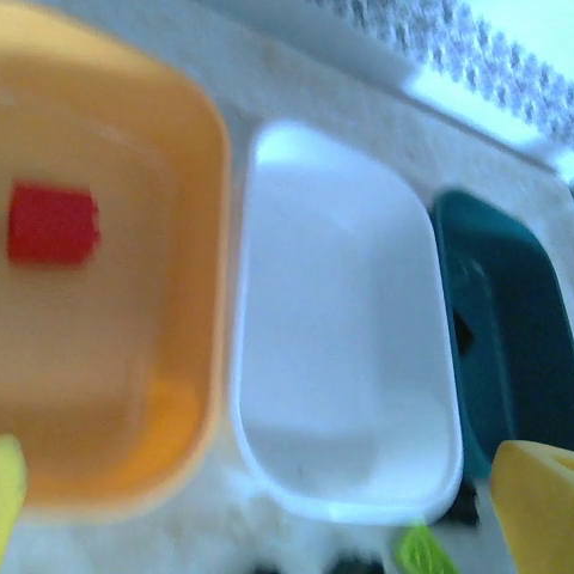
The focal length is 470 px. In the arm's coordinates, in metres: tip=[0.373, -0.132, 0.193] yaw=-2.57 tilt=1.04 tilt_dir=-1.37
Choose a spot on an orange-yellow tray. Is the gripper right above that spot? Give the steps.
Orange-yellow tray: pixel (212, 300)
Going straight down, the gripper lands at: (100, 495)
Error right in the image: about 0.041 m
Error up in the image: about 0.094 m
Image right, in the arm's axes = (cos(yaw), sin(yaw)) = (cos(-2.57), sin(-2.57)) = (-0.841, -0.541)
Image up, in the arm's axes = (-sin(yaw), cos(yaw)) = (0.541, -0.841)
Move = error right * image right + error up * image up = 0.041 * (-0.841, -0.541) + 0.094 * (0.541, -0.841) = (0.016, -0.101) m
Target = tip + move = (0.373, -0.132) + (0.016, -0.101) = (0.389, -0.233) m
Length of the move = sqrt(0.016^2 + (-0.101)^2) = 0.102 m
Lined up (within 0.02 m)? 0.102 >= 0.02, so no
